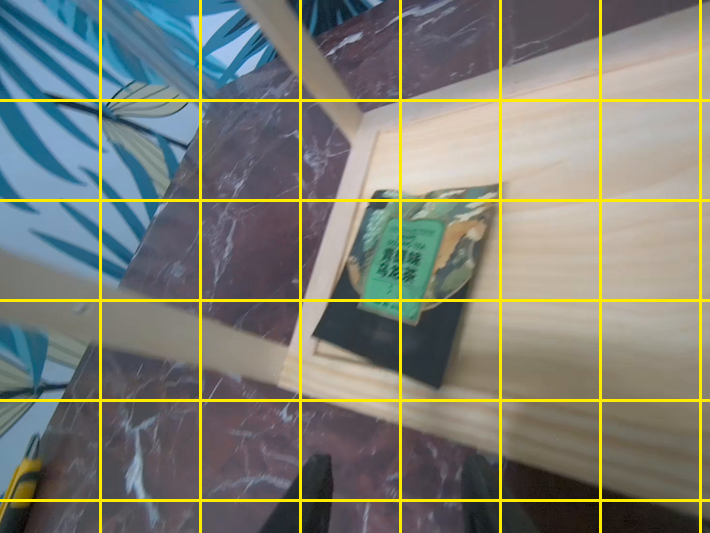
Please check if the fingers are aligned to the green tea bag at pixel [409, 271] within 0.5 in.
No

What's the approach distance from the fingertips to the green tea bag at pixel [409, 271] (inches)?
About 3.3 in

